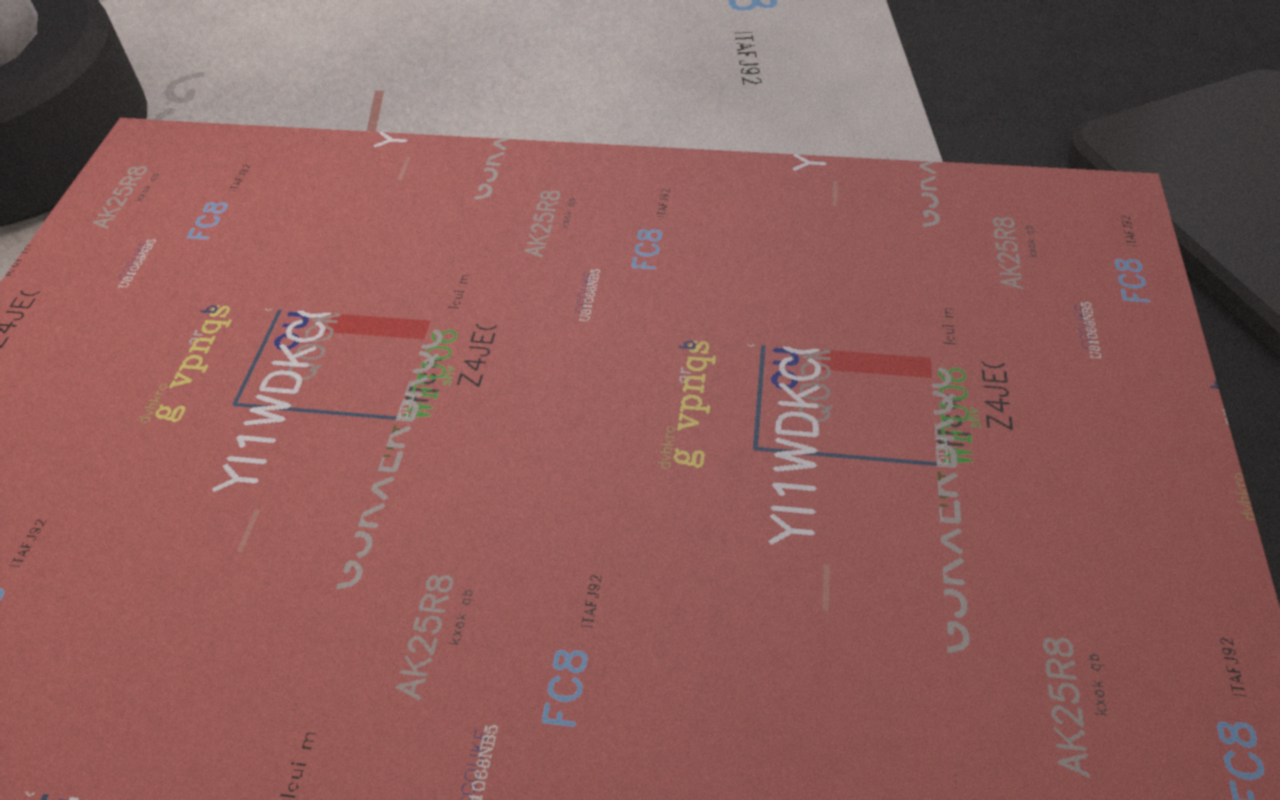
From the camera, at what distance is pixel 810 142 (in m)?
0.298

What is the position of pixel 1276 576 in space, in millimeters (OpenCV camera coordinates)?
(126, 35, 207)

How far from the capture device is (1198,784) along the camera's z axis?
0.148 metres

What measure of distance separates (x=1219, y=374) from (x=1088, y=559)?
96mm

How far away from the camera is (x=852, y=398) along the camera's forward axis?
194mm

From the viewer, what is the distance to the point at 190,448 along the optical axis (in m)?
0.192

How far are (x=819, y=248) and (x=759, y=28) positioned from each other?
145 mm

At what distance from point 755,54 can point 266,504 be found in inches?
8.53

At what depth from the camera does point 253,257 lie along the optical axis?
225mm

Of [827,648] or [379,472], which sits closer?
[827,648]

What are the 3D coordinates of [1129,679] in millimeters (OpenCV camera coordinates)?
(74, 42, 158)

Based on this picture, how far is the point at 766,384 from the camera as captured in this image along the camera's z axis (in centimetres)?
19.7

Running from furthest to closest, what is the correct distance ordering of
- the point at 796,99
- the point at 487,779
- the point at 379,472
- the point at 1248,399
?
1. the point at 796,99
2. the point at 1248,399
3. the point at 379,472
4. the point at 487,779

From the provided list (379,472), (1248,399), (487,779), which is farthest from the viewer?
(1248,399)

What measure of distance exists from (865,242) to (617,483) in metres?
0.080

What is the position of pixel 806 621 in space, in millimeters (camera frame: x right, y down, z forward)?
(27, 35, 166)

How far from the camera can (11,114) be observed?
0.266 metres

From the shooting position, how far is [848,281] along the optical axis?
0.214m

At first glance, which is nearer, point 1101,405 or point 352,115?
point 1101,405

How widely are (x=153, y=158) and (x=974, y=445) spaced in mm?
197

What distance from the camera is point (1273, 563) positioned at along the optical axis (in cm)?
20.9

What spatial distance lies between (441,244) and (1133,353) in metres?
0.142

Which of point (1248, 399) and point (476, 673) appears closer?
point (476, 673)
